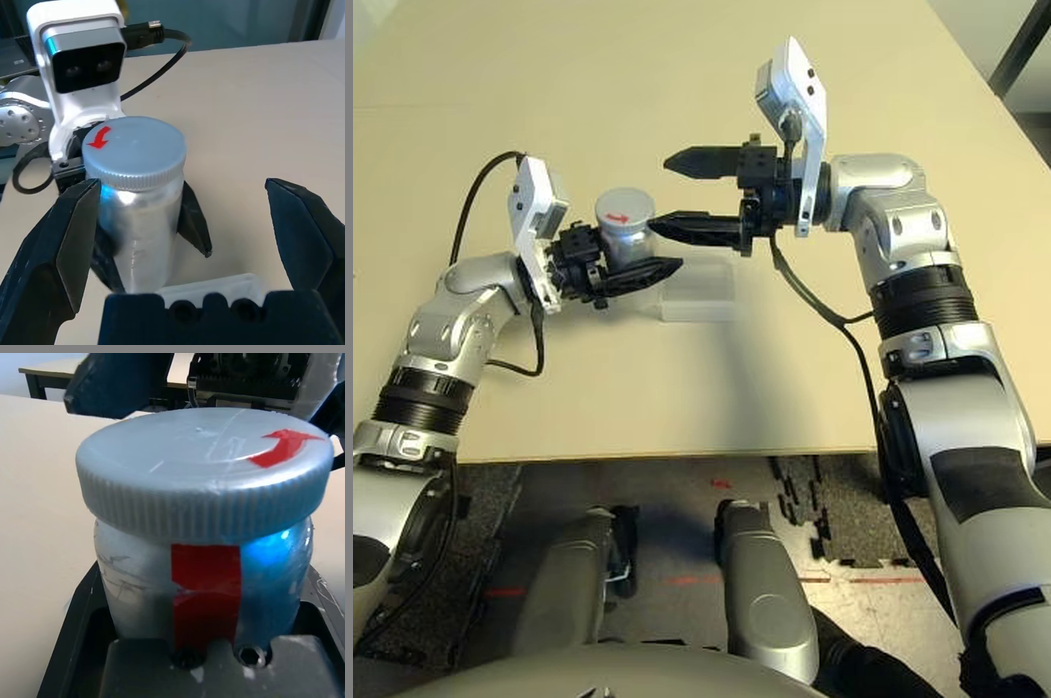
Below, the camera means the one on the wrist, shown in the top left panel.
[request] What's the range from the camera to the spot at pixel (123, 235)? Answer in a sentence.
[reply] Relative to the camera, the spot at pixel (123, 235) sits at a depth of 6.4 in.
[request] Which is nearer to the camera, would you say: the bottle at (138, 208) or the spot at pixel (75, 62)? Answer in a sentence.
[reply] The bottle at (138, 208) and the spot at pixel (75, 62) differ in depth, and the closer of them is the bottle at (138, 208).
[request] What's the as-the-crow-flies distance from the spot at pixel (75, 62) to the bottle at (138, 208)? Answer in a sentence.
[reply] The spot at pixel (75, 62) and the bottle at (138, 208) sit about 3.9 in from each other.
